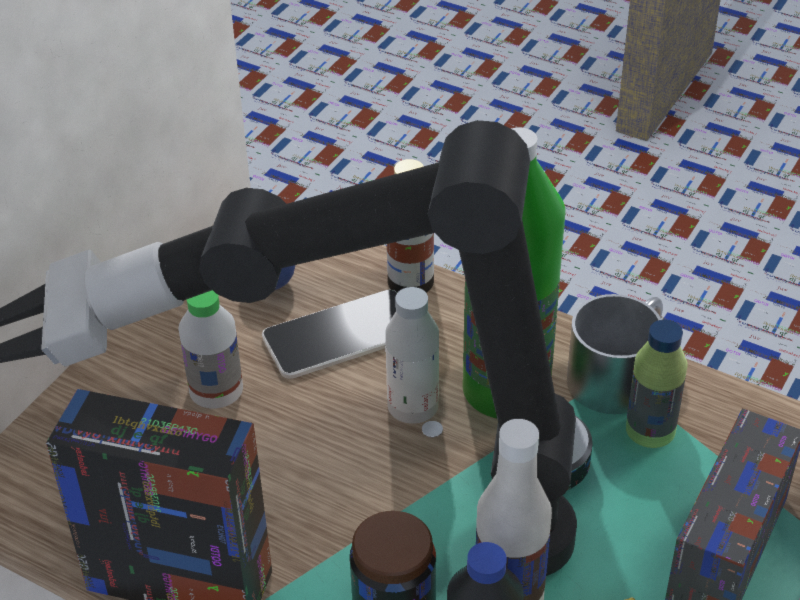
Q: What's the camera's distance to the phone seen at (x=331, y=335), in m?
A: It's roughly 1.50 meters from the lens.
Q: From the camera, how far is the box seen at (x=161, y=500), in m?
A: That's 1.16 meters.
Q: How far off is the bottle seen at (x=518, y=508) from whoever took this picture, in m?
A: Its depth is about 1.13 meters.
